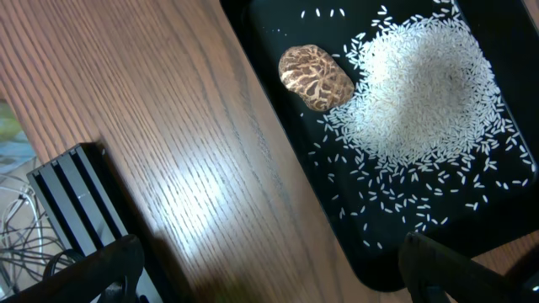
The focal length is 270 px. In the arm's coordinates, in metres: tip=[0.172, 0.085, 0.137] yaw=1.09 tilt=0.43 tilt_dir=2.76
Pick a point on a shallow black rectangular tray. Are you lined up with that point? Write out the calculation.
Shallow black rectangular tray: at (270, 28)
Spot straight below the gripper: (277, 183)
Offset right in the image ≈ -0.008 m
Offset up in the image ≈ 0.136 m
Image right, in the arm's axes = (cos(yaw), sin(yaw)) = (cos(1.09), sin(1.09)) = (0.462, 0.887)
Image up, in the arm's axes = (-sin(yaw), cos(yaw)) = (-0.887, 0.462)
Move = offset right × image right + offset up × image up = -0.008 × (0.462, 0.887) + 0.136 × (-0.887, 0.462) = (-0.124, 0.056) m
Goal = tip + move = (0.172, 0.085) + (-0.124, 0.056) = (0.048, 0.141) m
Length of the move = √((-0.124)² + 0.056²) = 0.136 m
Lined up (within 0.02 m)? 0.136 ≥ 0.02, so no
